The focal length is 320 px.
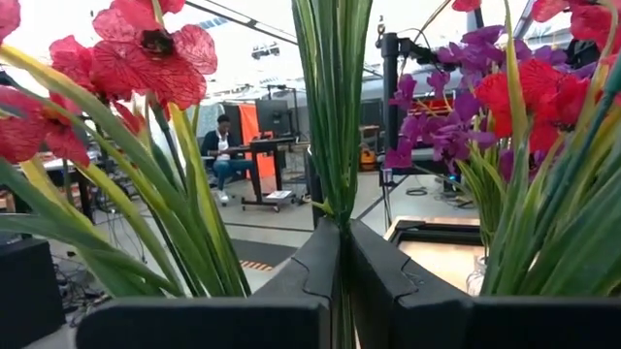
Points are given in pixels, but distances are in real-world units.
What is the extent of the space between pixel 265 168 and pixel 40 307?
10.040ft

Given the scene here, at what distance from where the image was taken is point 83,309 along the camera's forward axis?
7.046ft

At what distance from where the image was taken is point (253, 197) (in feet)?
15.45

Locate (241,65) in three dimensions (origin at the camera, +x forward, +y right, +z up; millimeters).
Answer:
(4626, -1065, 1654)

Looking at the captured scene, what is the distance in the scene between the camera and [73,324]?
6.600ft

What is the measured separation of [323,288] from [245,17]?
12.942ft

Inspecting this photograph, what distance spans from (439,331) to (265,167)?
183.43 inches

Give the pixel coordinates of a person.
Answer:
(223, 145)

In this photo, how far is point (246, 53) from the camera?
14.974 ft

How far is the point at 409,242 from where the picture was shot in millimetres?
663

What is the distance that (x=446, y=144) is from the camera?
23.2 centimetres

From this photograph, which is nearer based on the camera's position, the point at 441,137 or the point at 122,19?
the point at 122,19

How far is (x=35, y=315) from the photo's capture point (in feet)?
6.14

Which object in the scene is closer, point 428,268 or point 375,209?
point 428,268

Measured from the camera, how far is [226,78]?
15.356 feet

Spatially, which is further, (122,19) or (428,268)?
(428,268)

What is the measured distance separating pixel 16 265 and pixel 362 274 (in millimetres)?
2462

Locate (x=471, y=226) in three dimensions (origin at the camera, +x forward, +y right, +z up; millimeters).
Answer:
(687, 346, -108)
